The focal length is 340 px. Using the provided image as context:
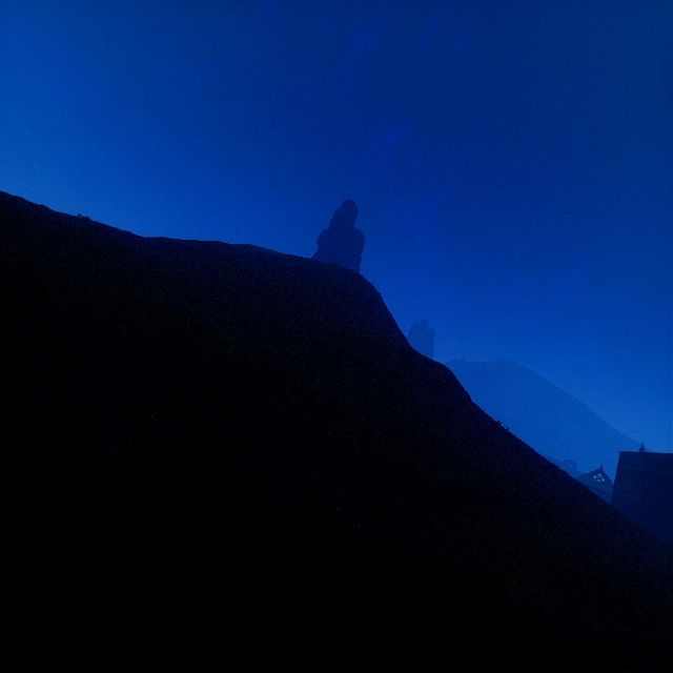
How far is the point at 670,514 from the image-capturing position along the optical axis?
3809 centimetres

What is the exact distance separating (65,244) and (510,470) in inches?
1288

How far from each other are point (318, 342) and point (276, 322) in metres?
4.17

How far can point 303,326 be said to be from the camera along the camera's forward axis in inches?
1098

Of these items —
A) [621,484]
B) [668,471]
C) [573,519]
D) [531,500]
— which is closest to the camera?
[531,500]

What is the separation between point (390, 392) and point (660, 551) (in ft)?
76.4

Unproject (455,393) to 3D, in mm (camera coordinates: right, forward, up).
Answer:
(11029, 31094, -5296)

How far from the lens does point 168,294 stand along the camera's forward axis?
22172 millimetres

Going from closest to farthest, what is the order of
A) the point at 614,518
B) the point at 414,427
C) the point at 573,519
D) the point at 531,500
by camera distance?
the point at 414,427 < the point at 531,500 < the point at 573,519 < the point at 614,518

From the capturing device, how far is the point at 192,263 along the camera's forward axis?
3228 centimetres

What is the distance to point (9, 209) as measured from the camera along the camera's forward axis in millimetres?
17016

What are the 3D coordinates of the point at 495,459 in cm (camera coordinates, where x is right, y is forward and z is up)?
(1300, 2745, -999)

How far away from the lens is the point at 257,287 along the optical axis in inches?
1258

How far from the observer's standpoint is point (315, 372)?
21422 mm

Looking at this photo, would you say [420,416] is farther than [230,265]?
No

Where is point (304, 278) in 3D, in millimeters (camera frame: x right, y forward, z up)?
(-3902, 40938, 7100)

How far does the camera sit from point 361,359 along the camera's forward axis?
25078mm

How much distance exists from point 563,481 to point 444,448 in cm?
1899

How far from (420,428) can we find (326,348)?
8.95 metres

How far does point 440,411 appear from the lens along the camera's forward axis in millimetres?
27219

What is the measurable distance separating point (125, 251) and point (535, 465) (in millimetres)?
37939

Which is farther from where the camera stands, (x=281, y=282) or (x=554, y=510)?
(x=281, y=282)

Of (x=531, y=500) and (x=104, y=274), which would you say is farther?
(x=531, y=500)
